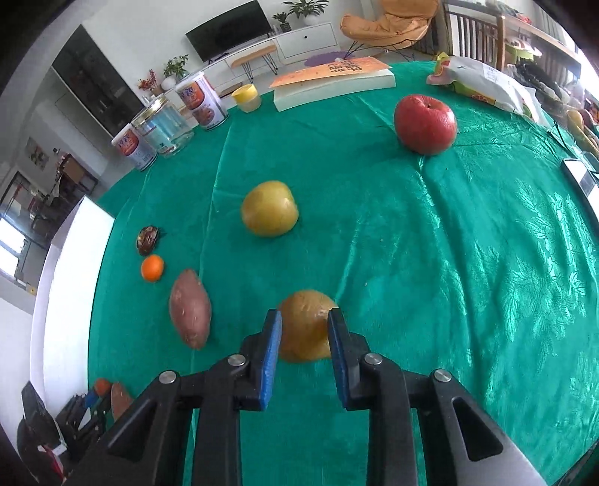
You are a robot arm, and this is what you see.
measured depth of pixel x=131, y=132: 36.1 centimeters.
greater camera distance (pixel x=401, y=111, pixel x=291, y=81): Pixel x=291, y=81.
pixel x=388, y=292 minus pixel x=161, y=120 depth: -17.3 centimeters.
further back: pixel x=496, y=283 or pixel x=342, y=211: Pixel x=342, y=211.
